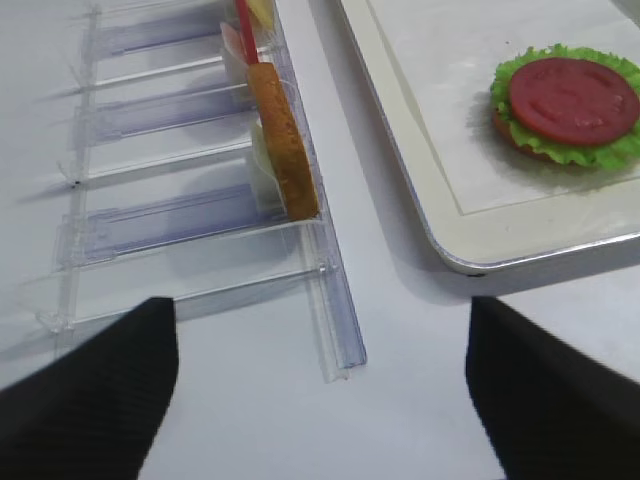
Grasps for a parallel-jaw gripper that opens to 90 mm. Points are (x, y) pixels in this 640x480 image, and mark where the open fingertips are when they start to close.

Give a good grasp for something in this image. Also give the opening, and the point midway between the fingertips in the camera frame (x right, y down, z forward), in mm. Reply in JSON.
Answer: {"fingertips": [[250, 164], [323, 148]], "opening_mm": 42, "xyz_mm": [-19, -34, 275]}

